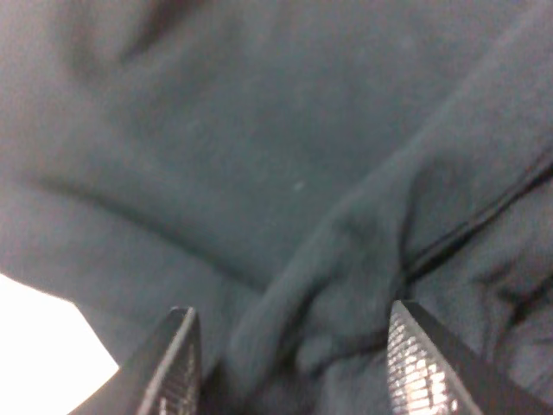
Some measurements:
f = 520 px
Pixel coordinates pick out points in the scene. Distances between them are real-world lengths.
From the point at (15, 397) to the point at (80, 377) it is 2.7 cm.
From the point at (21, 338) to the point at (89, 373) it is 2.9 cm.
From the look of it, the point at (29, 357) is 19.1 cm from the camera.
